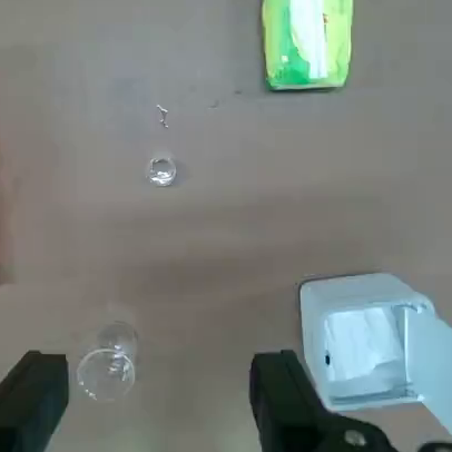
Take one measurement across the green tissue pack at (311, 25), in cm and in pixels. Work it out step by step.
True size: about 10.7 cm
Edges: (263, 25), (351, 25)
Apparent size = 351 - 263 = 88 px
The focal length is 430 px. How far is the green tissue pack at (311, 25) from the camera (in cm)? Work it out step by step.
Distance from the camera = focal length * true size / apparent size = 430 * 10.7 / 88 = 52.3 cm
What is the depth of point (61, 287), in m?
0.66
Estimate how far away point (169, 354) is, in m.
0.68
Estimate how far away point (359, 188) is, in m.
0.62
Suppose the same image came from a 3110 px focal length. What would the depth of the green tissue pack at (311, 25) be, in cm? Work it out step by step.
Distance from the camera = focal length * true size / apparent size = 3110 * 10.7 / 88 = 378.1 cm
